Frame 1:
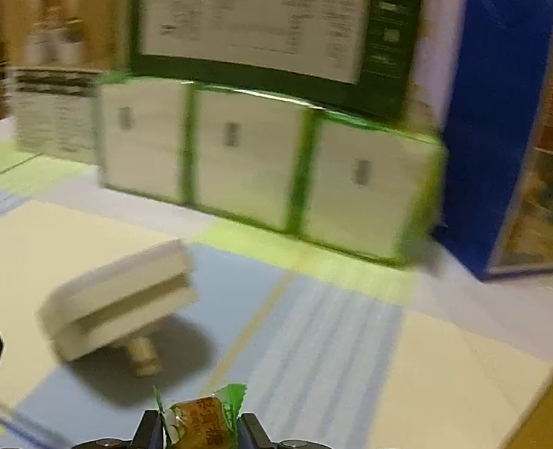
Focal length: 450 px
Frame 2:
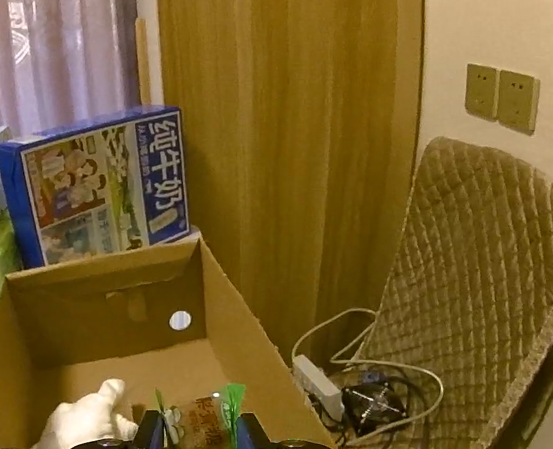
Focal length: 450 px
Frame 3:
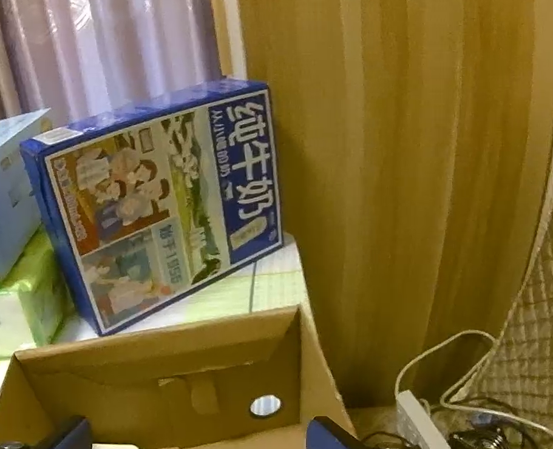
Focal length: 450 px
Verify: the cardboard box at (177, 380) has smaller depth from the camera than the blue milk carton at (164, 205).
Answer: Yes.
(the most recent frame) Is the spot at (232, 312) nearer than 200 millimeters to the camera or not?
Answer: No.
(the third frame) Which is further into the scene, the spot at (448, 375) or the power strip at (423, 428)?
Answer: spot at (448, 375)
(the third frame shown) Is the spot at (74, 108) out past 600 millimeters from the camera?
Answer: Yes.
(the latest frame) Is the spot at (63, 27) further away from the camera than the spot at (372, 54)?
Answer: Yes.
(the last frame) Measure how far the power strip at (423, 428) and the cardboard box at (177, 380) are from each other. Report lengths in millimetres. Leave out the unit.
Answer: 482
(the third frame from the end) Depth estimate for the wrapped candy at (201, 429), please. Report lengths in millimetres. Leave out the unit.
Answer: 129
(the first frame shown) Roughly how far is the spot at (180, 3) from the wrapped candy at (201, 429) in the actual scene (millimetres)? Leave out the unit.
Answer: 270
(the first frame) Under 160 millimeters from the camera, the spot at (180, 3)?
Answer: No.
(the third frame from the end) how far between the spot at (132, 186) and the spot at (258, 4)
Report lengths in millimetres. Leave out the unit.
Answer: 173
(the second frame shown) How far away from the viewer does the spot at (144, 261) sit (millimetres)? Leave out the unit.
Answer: 452
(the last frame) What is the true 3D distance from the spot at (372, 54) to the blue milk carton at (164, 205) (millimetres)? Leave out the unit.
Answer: 340
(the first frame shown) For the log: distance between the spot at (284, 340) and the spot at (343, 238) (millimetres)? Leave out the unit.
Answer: 106
